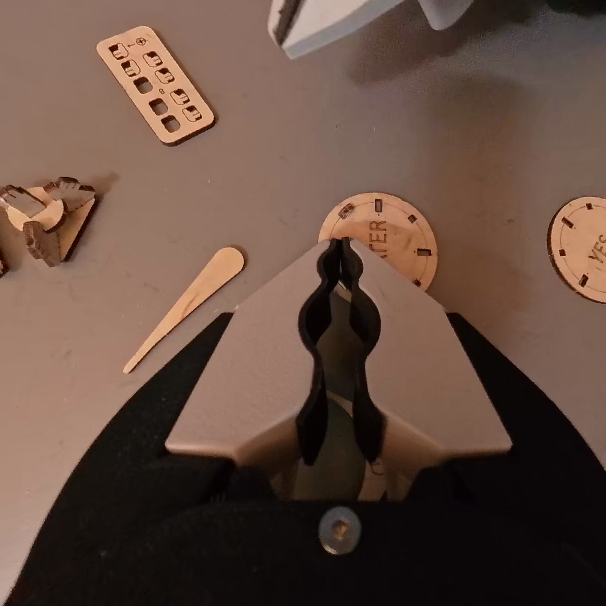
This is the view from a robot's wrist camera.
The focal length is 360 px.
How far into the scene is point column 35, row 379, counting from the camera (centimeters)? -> 14 centimeters
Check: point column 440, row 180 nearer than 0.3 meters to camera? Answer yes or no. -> yes
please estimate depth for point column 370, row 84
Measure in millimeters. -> 164 millimeters
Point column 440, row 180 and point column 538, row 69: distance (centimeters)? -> 9 centimeters
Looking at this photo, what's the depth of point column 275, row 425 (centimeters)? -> 7 centimeters
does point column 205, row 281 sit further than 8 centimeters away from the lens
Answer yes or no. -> yes
